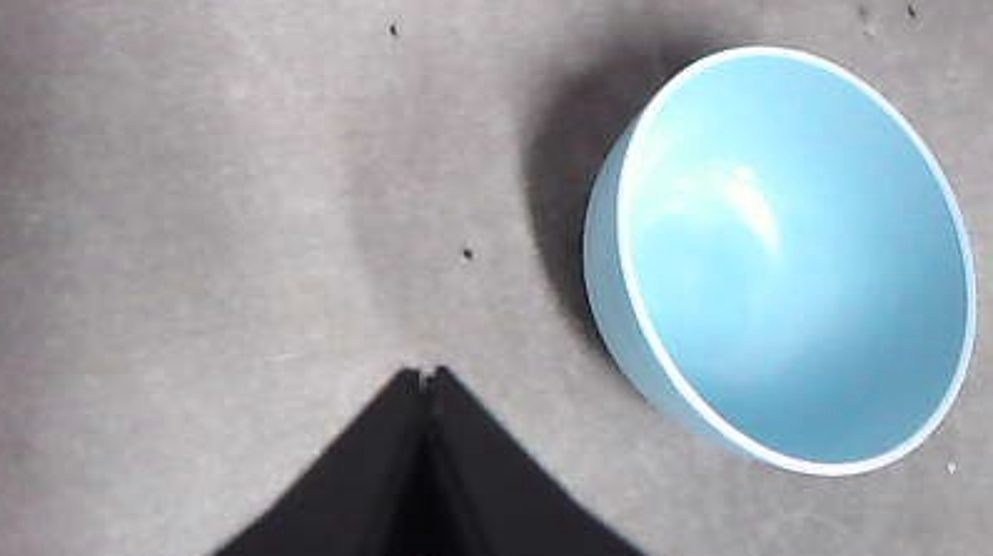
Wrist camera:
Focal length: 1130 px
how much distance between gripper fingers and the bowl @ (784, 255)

I'd put it at 270 millimetres.

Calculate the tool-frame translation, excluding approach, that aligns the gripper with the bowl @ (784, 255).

Shift 116 millimetres to the right and 82 millimetres down.

